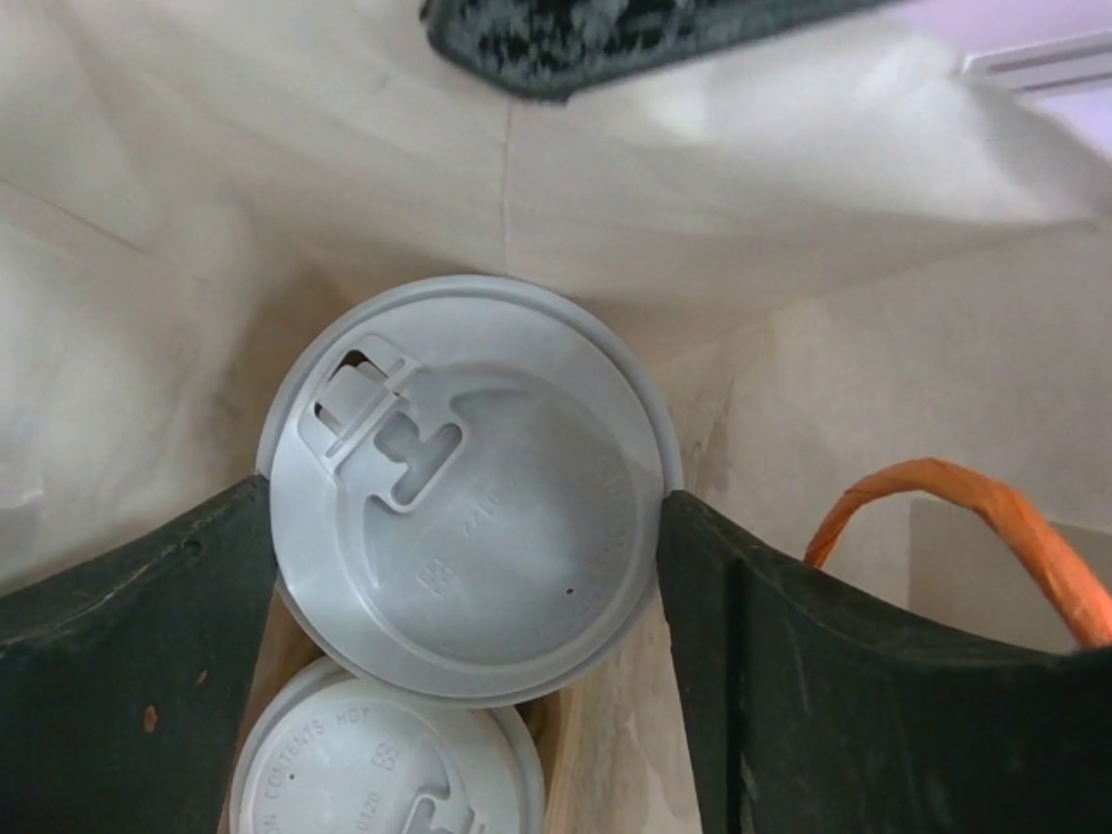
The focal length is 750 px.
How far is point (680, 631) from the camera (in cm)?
12.8
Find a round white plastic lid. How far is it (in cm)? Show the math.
Pixel: (469, 464)
Endpoints: (415, 691), (515, 281)
Apparent size = √((515 - 415)² + (691 - 281)²) = 422 px
True size ≈ 8.0 cm
Depth = focal length · true size / apparent size = 750 · 8.0 / 422 = 14.2 cm
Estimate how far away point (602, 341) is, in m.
0.143
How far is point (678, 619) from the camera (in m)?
0.128
